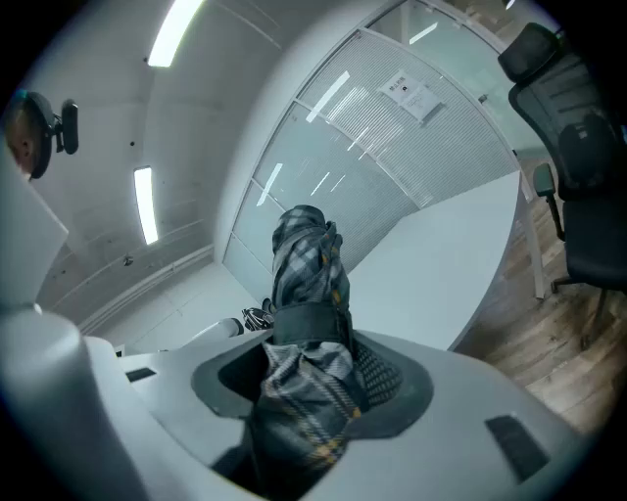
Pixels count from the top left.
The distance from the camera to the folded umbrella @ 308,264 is 10.2 cm.
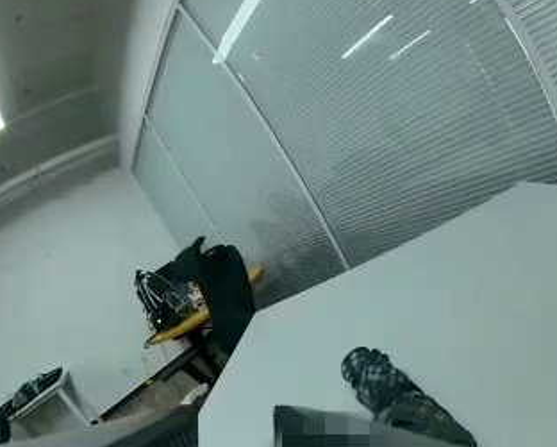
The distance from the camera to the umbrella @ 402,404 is 21.4 cm.
